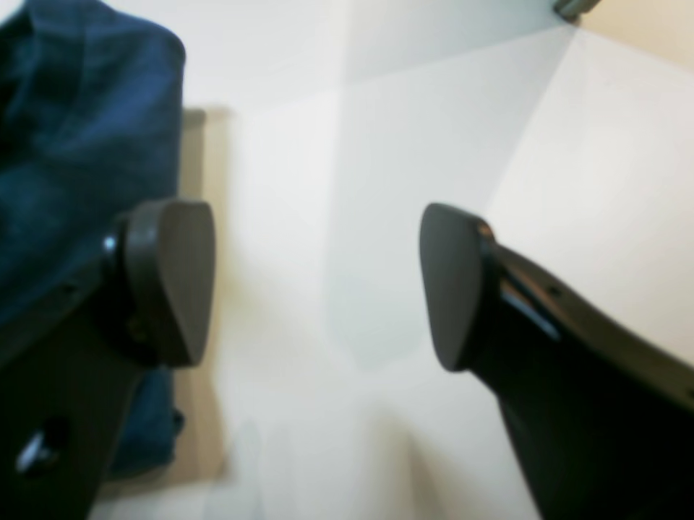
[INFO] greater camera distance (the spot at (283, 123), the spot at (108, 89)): The spot at (283, 123)
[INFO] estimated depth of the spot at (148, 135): 0.16 metres
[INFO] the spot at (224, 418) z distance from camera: 0.20 metres
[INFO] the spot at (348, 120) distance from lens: 0.25 metres
